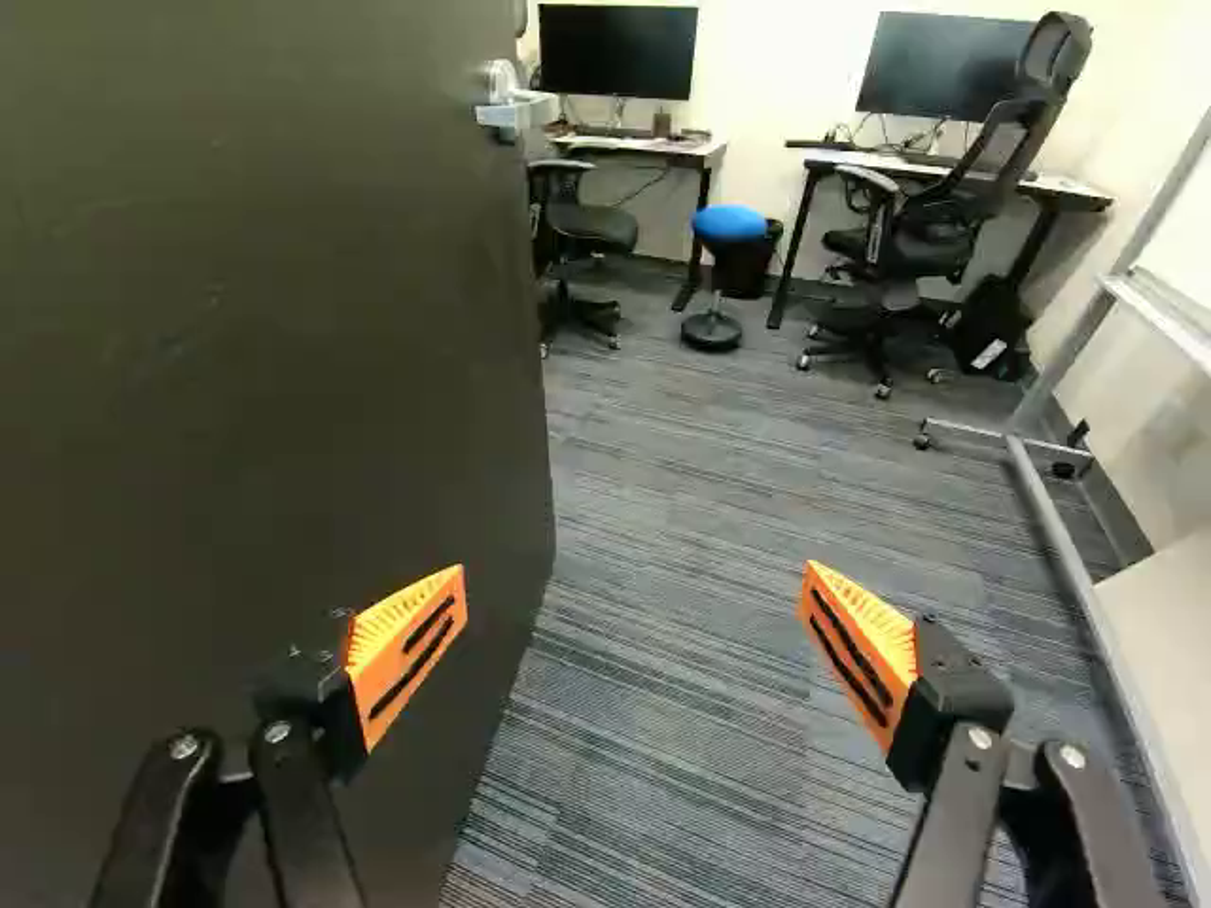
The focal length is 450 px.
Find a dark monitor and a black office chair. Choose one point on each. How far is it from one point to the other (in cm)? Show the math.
Dark monitor: at (615, 52), depth ≈ 225.0 cm
Black office chair: at (591, 227), depth ≈ 187.7 cm
Offset in the image plane ≈ 110.1 cm
Depth offset = 225.0 - 187.7 = 37.3 cm
Straight-line distance = sqrt(offset in the image plane^2 + depth offset^2) = sqrt(110.1^2 + 37.3^2) = 116.2 cm
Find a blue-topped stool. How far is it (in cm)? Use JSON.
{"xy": [729, 224], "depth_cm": 187.5}
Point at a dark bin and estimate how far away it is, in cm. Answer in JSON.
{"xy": [754, 265], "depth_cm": 264.7}
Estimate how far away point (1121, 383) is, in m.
1.53
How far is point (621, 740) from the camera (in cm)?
94.5
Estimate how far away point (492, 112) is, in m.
0.52
